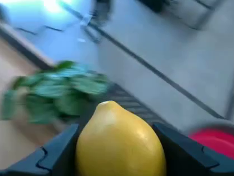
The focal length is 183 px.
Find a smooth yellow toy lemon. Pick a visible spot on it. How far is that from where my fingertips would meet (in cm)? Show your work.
Where the fingertips would meet: at (119, 129), depth ≈ 10.9 cm
Smooth yellow toy lemon: at (120, 150), depth ≈ 7.5 cm
Forward = object depth - fingertip depth = 7.5 - 10.9 = -3.4 cm
Right of the fingertips ≈ -0.3 cm
Down from the fingertips ≈ 0.3 cm
Distance = sqrt(forward^2 + right^2 + down^2) = sqrt((-3.4)^2 + (-0.3)^2 + 0.3^2) = 3.4 cm
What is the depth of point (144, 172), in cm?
7.3
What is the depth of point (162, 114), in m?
1.63
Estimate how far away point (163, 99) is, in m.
1.73
